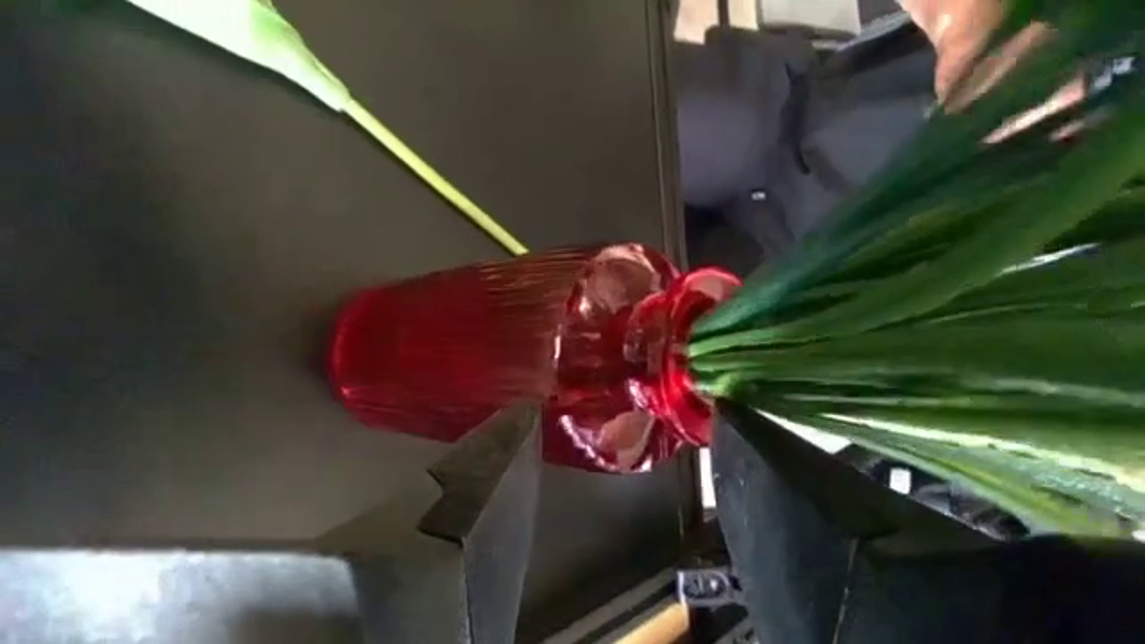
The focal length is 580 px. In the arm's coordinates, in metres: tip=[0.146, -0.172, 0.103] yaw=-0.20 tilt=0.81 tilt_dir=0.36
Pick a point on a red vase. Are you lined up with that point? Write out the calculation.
Red vase: pixel (510, 351)
Spot straight below the gripper: (583, 422)
Offset right in the picture ≈ -0.005 m
Offset up in the picture ≈ 0.015 m
Picture right, in the arm's axes = (cos(yaw), sin(yaw)) = (cos(-0.20), sin(-0.20)) = (0.980, -0.199)
Picture up, in the arm's axes = (-sin(yaw), cos(yaw)) = (0.199, 0.980)
Move = offset right * picture right + offset up * picture up = -0.005 * (0.980, -0.199) + 0.015 * (0.199, 0.980) = (-0.002, 0.016) m
Goal = tip + move = (0.146, -0.172) + (-0.002, 0.016) = (0.144, -0.156) m
Distance to move = sqrt((-0.002)^2 + 0.016^2) = 0.016 m
Lined up (within 0.02 m)? 0.016 < 0.02, so yes
